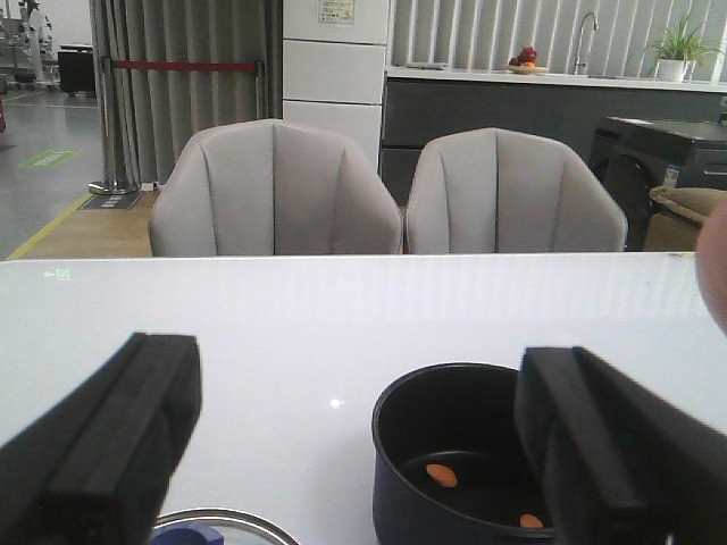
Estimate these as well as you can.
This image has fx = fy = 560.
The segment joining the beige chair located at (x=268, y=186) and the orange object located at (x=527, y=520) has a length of 34.8 inches.
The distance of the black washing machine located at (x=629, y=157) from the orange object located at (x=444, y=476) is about 80.0 inches.
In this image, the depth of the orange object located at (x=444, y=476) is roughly 18.1 inches.
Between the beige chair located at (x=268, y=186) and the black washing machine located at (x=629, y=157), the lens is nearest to the beige chair.
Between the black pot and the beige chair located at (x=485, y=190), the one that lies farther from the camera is the beige chair.
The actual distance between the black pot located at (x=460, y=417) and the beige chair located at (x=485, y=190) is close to 33.6 inches.
